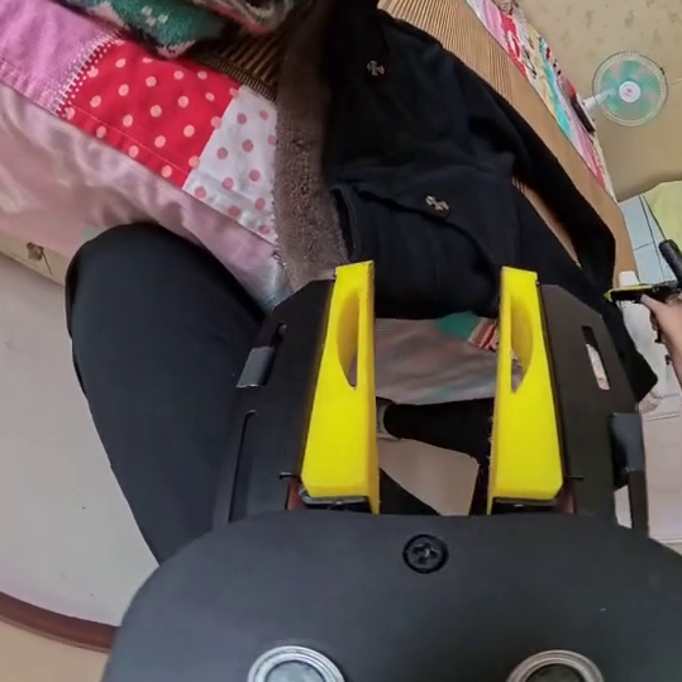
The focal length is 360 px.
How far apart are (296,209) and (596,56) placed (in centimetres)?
228.0

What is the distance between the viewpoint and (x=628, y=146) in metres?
1.684

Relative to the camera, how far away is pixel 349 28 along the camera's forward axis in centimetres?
31.1

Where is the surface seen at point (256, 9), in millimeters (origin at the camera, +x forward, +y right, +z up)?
(187, -81, 228)

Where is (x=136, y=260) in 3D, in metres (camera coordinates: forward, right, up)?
(0.296, -0.187, 0.063)

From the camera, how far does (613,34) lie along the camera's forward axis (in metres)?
1.065

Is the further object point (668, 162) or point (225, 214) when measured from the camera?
point (668, 162)

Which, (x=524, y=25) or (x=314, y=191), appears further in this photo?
(x=524, y=25)

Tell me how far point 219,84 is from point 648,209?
3.059 m

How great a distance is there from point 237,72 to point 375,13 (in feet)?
0.717

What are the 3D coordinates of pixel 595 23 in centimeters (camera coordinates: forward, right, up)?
(105.7, 128.1, 171.0)

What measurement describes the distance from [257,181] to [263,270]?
0.092 metres

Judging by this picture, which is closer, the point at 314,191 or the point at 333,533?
the point at 333,533

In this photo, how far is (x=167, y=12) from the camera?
193mm

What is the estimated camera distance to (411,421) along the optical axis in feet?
3.121

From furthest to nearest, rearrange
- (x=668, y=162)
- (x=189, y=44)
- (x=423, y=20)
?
(x=668, y=162), (x=423, y=20), (x=189, y=44)

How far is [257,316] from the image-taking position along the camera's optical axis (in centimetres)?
35.9

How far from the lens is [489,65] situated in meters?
0.712

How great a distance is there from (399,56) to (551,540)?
52.8 centimetres

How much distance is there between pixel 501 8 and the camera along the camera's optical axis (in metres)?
1.045

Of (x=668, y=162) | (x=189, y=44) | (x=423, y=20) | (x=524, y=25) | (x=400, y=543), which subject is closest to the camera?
(x=400, y=543)

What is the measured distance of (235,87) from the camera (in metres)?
0.264

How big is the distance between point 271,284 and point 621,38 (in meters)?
2.339
